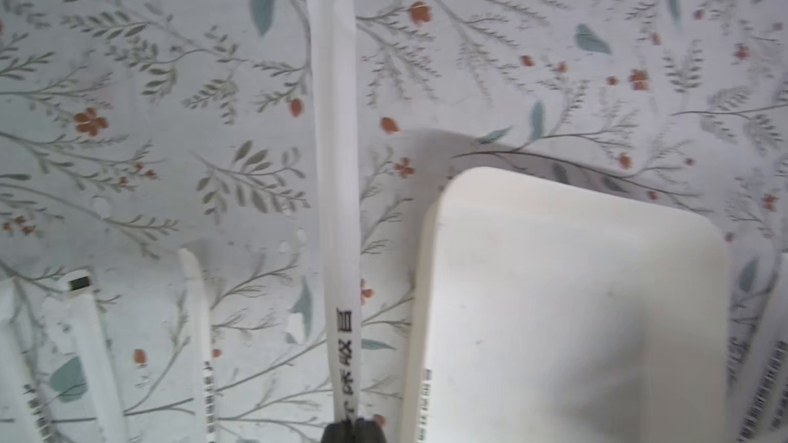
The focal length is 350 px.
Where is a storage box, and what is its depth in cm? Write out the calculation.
Location: (563, 312)
Endpoints: (408, 361), (726, 368)
Size in the image = sqrt((726 - 408)^2 + (368 - 361)^2) = 318 px
Physical size ≈ 18.8 cm
Depth = focal length * physical size / size in the image = 350 * 18.8 / 318 = 20.7 cm
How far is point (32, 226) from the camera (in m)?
0.172
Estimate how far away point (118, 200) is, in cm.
18.1
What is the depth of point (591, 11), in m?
0.256
